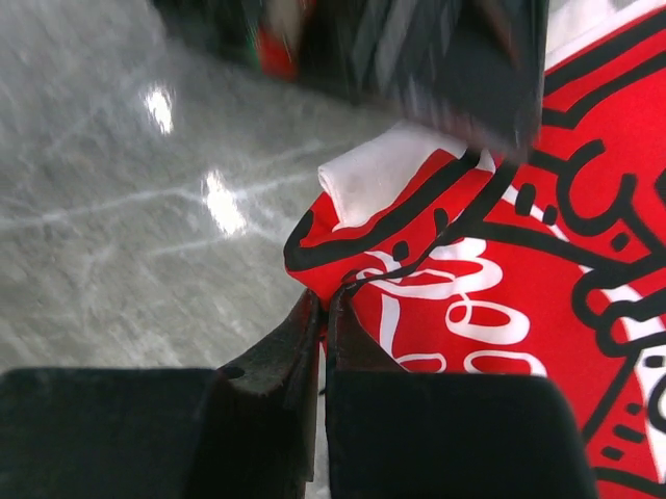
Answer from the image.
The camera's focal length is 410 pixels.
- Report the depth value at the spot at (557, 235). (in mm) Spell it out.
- one hundred eighty-three millimetres
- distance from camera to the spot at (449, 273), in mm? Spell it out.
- one hundred eighty-one millimetres
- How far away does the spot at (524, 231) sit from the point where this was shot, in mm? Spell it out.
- one hundred eighty-two millimetres
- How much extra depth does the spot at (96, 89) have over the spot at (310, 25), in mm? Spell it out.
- one hundred twenty-four millimetres
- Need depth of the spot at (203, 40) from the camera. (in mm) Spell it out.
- ninety-five millimetres
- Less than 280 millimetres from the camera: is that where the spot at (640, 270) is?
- yep
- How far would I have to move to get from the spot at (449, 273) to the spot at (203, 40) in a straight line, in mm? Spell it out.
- one hundred thirty-two millimetres
